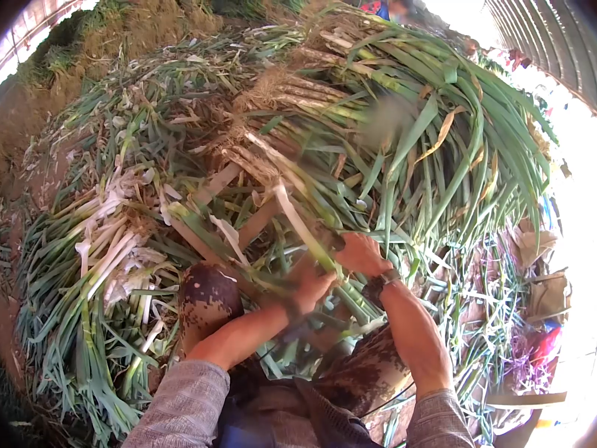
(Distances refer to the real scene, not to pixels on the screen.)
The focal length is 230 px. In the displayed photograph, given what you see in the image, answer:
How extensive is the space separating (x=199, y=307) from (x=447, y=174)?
2.134ft

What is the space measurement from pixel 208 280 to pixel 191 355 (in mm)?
136

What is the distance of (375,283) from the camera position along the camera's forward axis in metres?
0.406

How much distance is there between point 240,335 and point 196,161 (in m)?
0.863

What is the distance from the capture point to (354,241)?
1.611 ft

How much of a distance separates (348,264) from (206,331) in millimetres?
307

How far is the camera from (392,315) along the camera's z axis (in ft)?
1.177

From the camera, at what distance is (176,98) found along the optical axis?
1082 mm

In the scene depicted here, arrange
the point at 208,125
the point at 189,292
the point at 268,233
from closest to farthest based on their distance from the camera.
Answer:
the point at 189,292
the point at 268,233
the point at 208,125

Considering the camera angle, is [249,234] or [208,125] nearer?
[249,234]

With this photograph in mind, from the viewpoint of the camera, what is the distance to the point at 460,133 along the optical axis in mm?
389

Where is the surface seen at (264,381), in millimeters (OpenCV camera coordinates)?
(-78, 360, 431)

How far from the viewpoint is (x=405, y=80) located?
1.429 ft

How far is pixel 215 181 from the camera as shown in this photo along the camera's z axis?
25.12 inches

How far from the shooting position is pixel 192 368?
0.250m

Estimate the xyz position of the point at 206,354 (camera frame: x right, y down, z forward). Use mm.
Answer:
(-142, 200, 291)

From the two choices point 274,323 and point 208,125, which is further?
point 208,125

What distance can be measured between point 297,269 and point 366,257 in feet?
0.654

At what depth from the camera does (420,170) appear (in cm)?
52.7

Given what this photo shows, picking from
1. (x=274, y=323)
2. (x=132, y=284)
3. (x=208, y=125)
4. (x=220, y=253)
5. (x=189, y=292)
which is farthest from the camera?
(x=208, y=125)

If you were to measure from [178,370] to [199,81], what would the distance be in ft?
4.883

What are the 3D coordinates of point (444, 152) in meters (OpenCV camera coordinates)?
(0.374, -0.185, 0.479)

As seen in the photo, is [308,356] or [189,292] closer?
[189,292]
